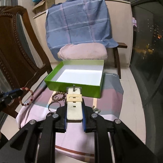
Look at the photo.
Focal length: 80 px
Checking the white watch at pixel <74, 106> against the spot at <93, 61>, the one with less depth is the white watch at pixel <74, 106>.
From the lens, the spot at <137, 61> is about 85 cm away.
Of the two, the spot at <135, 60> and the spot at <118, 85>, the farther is the spot at <135, 60>.
